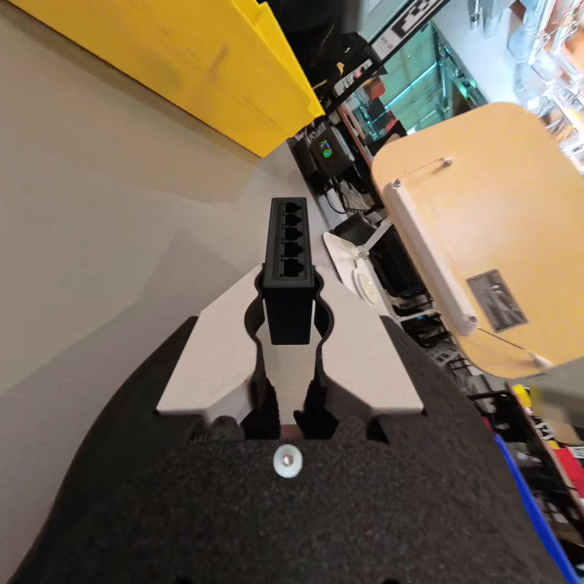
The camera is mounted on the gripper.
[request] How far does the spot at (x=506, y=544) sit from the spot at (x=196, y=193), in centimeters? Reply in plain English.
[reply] The straight-line distance between the spot at (x=196, y=193) and the spot at (x=506, y=544) is 25.1 centimeters.
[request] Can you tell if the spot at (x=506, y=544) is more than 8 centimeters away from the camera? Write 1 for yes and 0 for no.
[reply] 0
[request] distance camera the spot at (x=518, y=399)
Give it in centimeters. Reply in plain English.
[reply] In camera coordinates, the spot at (x=518, y=399) has a depth of 304.5 centimeters.
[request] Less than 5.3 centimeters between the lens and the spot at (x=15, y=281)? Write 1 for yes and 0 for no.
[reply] 0
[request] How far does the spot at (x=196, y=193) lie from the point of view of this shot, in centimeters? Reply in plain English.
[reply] The camera sees the spot at (x=196, y=193) at a depth of 21.9 centimeters.
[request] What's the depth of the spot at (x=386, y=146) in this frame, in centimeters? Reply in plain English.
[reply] Along the camera's viewing axis, the spot at (x=386, y=146) is 35.6 centimeters out.
